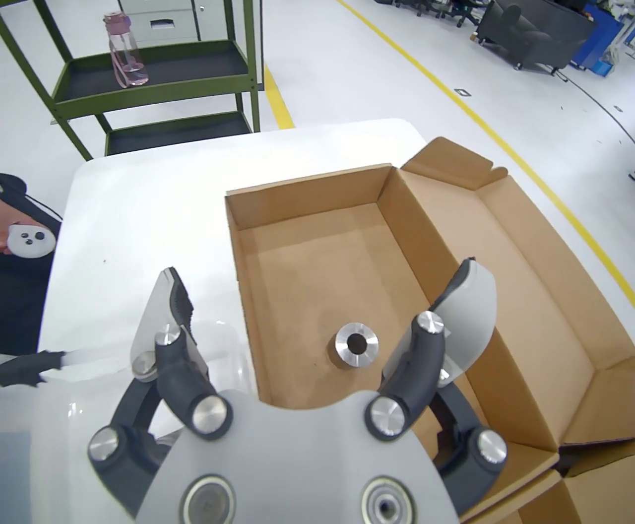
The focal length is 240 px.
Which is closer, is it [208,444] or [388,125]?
[208,444]

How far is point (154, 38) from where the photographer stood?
1.22 metres

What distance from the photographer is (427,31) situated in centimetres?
245.1

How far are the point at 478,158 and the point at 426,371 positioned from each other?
0.36 meters

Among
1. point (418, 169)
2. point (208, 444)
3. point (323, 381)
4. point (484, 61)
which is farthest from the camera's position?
point (484, 61)

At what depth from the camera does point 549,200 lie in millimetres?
1250

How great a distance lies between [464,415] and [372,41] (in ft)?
9.62

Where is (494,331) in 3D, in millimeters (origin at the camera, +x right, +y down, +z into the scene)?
(166, 72, 203)

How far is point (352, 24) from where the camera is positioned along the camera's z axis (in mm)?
2324

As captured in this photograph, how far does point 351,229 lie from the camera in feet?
1.05

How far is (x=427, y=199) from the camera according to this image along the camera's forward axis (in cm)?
27.8

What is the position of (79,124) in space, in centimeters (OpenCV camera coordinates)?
(-137.7, -76.1, 132.5)

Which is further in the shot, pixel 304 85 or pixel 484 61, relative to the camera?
pixel 484 61

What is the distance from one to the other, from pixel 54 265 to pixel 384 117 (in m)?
1.71

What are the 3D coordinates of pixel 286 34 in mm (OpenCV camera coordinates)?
(-204, -1961, 2057)

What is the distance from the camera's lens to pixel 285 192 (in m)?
0.28

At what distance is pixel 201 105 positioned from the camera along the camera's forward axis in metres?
1.43

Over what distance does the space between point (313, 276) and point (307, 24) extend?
3.00m

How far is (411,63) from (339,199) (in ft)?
7.91

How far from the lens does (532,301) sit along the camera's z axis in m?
0.27

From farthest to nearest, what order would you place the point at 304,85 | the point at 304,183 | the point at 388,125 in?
the point at 304,85, the point at 388,125, the point at 304,183

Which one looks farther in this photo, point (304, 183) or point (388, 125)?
point (388, 125)

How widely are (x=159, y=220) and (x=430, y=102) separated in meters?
1.99
